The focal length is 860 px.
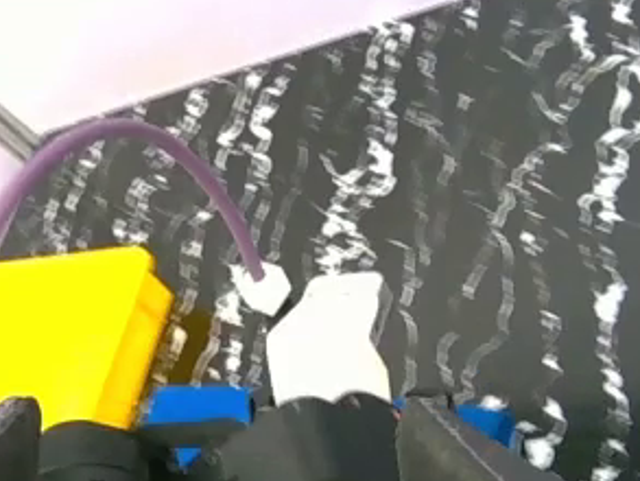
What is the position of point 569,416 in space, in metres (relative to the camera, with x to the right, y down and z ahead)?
(0.155, 0.111, 0.546)

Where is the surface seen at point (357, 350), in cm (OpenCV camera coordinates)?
(1.6, 5.0, 38.5)

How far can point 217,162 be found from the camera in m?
0.883

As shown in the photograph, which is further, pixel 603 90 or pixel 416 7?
pixel 416 7

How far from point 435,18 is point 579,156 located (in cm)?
24.2

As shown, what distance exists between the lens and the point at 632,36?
0.699 metres

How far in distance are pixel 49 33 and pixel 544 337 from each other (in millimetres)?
662

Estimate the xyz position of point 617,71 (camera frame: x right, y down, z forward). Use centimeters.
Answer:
(22.3, -12.7, 68.7)

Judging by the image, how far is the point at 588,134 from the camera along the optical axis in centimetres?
66.5

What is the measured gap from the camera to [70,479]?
0.939ft

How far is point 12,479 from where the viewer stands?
0.122m

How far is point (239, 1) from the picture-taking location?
2.887 feet

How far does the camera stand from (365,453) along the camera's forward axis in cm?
28.5

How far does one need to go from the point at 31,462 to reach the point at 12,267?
806mm

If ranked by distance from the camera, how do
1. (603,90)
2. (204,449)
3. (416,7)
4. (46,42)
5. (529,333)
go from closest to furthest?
(204,449) → (529,333) → (603,90) → (416,7) → (46,42)

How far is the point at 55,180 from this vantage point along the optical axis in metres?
1.037

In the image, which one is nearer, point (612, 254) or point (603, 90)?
point (612, 254)

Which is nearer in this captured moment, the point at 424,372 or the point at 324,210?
the point at 424,372

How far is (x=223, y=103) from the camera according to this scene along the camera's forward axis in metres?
0.937

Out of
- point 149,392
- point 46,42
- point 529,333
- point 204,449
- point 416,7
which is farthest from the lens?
point 46,42

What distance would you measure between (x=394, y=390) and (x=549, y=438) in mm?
119

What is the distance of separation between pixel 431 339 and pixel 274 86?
383 millimetres

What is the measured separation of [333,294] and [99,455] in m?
0.146
